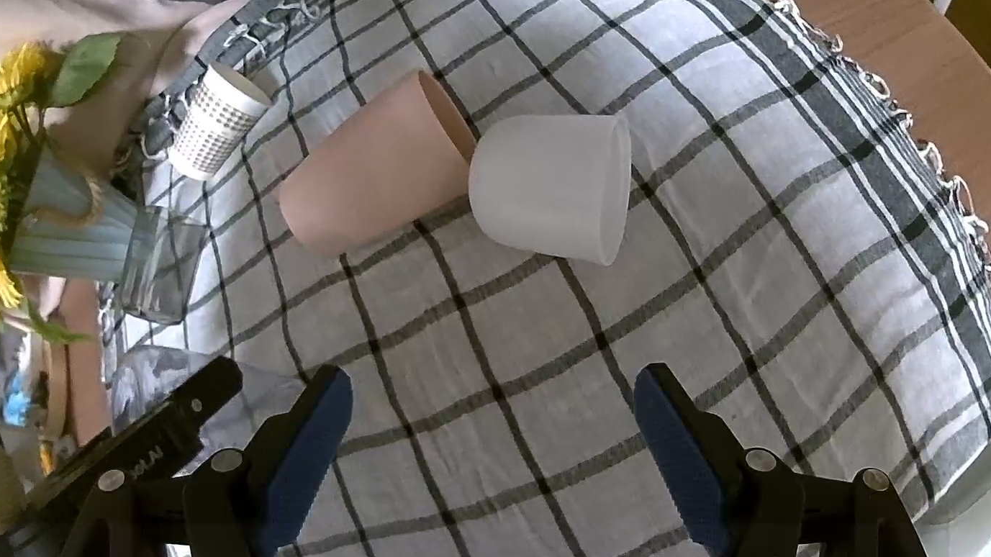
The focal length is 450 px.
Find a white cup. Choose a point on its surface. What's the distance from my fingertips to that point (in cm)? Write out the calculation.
Where the fingertips would meet: pixel (495, 374), depth ≈ 12.9 cm
White cup: pixel (548, 178), depth ≈ 18.2 cm
Ahead = object depth - fingertip depth = 18.2 - 12.9 = 5.3 cm
Right of the fingertips ≈ 2.2 cm
Down from the fingertips ≈ -6.7 cm
Straight-line distance = √(ahead² + right² + down²) = √(5.3² + 2.2² + (-6.7)²) = 8.8 cm
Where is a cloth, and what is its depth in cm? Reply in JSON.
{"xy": [495, 535], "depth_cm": 19.6}
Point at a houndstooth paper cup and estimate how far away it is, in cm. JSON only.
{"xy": [227, 103], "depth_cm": 31.0}
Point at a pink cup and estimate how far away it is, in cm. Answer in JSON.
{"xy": [396, 161], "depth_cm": 21.1}
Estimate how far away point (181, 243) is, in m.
0.34
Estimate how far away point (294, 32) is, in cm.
38.2
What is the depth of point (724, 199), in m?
0.21
